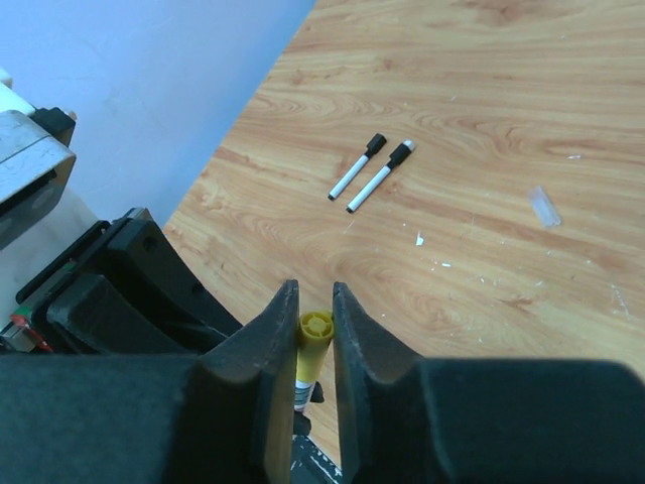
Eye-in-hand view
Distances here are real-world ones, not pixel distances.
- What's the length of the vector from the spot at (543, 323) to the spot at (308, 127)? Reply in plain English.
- It's about 431 mm.
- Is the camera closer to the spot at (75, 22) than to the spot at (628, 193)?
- no
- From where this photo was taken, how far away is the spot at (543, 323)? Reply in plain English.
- Depth: 311 mm.
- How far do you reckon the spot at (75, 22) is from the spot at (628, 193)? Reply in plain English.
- The distance is about 741 mm.
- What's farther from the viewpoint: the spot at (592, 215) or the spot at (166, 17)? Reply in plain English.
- The spot at (166, 17) is the more distant one.
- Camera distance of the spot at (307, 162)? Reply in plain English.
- Depth: 571 mm.
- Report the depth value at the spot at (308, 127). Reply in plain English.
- About 610 mm from the camera.
